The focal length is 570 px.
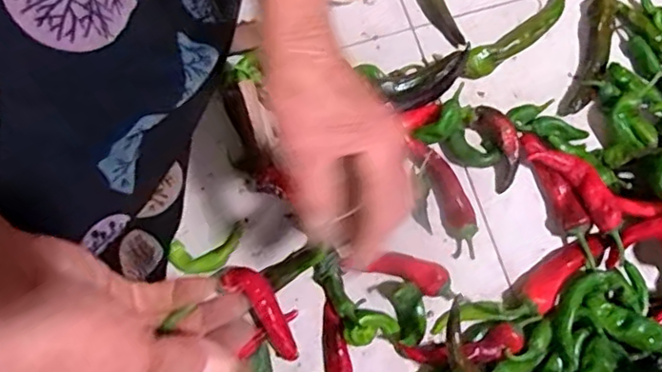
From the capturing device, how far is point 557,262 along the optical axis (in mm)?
479

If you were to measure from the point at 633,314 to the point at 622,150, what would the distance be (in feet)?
0.49

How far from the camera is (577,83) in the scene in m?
0.54

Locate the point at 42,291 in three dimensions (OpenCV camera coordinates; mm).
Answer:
(-105, 39, 240)

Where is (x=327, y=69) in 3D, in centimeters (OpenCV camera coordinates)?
(0.0, -6.2, 30.5)

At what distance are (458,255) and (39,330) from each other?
357mm

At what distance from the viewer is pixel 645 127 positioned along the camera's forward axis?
0.51 meters

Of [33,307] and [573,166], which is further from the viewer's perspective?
[573,166]

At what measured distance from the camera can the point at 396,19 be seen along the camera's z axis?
57.9 centimetres

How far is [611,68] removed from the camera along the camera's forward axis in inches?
20.72

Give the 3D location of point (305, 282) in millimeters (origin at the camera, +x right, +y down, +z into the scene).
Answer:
(-18, 84, 520)

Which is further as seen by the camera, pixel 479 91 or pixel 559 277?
pixel 479 91

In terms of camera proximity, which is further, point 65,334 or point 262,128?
point 262,128

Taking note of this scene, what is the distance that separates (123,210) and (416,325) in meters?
0.26

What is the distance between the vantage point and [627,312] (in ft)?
1.48

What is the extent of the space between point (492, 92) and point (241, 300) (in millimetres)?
341

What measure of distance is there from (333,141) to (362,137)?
0.01 m

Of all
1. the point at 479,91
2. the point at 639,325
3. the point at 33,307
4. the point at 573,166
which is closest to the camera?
the point at 33,307

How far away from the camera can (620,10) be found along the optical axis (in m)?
0.55

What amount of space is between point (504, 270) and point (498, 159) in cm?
10.3

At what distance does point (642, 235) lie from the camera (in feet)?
1.55

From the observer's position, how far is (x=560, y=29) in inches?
22.43

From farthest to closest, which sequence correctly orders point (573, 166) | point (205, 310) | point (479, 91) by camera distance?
point (479, 91), point (573, 166), point (205, 310)
